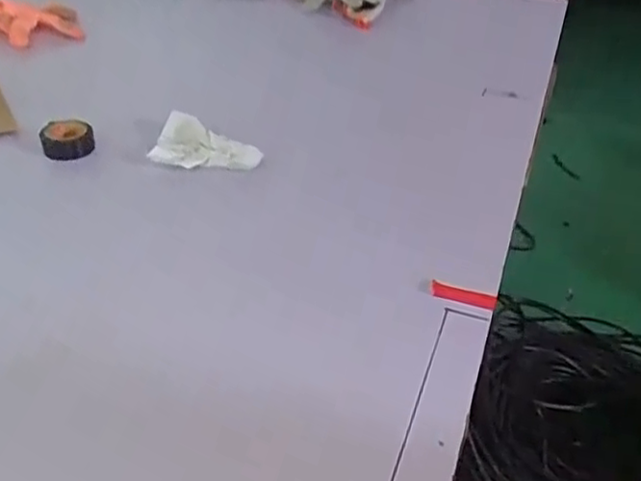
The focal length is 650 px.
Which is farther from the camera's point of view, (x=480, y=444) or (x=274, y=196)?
(x=480, y=444)

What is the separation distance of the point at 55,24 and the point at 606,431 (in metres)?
1.09

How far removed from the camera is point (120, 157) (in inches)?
23.47

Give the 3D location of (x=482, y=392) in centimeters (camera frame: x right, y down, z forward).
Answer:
(29.4, 27.6, 118.4)

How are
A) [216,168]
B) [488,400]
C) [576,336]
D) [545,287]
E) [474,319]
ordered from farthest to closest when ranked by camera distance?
[545,287]
[576,336]
[488,400]
[216,168]
[474,319]

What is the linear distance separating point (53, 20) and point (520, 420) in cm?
98.3

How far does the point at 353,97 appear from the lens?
115.0 cm

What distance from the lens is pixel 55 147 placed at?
0.59m

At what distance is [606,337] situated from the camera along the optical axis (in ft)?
4.39

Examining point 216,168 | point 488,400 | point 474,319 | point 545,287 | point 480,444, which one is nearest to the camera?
point 474,319

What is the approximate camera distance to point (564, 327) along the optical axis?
1.35m

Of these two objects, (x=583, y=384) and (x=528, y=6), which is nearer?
(x=528, y=6)

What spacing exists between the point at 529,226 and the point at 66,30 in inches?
50.00

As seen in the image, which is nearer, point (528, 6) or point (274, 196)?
point (274, 196)

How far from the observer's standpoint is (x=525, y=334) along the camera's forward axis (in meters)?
1.30

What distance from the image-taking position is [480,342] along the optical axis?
436mm

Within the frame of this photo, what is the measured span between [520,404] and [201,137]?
2.727 feet

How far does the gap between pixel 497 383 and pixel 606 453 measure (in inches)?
8.55

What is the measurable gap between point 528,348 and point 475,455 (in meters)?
0.31

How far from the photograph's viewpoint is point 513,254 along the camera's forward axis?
1741 mm

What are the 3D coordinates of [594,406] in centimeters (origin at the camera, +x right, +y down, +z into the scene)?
(47.4, 28.7, 113.2)

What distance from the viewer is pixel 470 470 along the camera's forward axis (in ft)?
3.29

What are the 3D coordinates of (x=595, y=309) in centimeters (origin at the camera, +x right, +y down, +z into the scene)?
(75.3, 18.9, 179.1)
